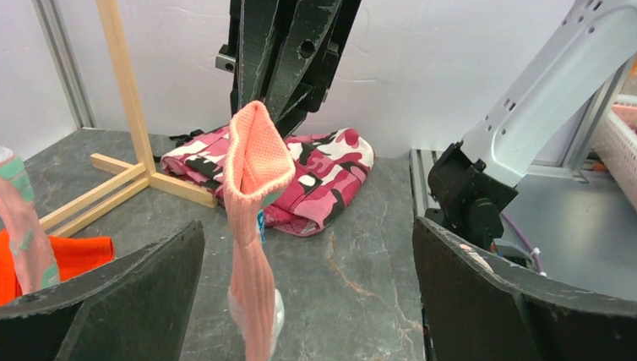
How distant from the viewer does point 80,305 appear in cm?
6.9

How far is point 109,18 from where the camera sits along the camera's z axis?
0.461m

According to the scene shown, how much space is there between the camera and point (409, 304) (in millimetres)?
421

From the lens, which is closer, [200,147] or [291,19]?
[291,19]

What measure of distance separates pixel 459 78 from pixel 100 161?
0.656 metres

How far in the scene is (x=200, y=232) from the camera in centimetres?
14.3

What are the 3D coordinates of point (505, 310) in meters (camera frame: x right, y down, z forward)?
(0.040, 0.028, 0.078)

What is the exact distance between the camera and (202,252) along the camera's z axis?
0.145 m

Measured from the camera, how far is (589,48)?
315 millimetres

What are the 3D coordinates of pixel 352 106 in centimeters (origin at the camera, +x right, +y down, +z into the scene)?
(6.6, -14.3, 71.6)

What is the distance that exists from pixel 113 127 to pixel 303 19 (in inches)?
30.99

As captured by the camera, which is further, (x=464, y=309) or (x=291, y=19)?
(x=291, y=19)

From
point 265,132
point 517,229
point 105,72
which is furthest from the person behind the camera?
point 105,72

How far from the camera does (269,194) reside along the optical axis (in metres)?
0.153

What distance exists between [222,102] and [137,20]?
216 mm

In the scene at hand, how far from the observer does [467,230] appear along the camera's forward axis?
405 millimetres

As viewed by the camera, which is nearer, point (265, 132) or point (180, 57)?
point (265, 132)

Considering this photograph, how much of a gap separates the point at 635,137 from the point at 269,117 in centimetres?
67.7

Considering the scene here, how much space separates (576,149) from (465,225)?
42.8 centimetres

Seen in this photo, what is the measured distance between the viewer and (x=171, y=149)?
71.5cm

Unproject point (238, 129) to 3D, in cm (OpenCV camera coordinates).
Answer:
(-4.0, -2.5, 18.2)

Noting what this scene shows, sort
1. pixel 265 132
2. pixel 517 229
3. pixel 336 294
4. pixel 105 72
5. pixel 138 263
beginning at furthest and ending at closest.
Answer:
pixel 105 72 > pixel 517 229 > pixel 336 294 > pixel 265 132 > pixel 138 263

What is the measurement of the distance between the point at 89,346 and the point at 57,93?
870 mm
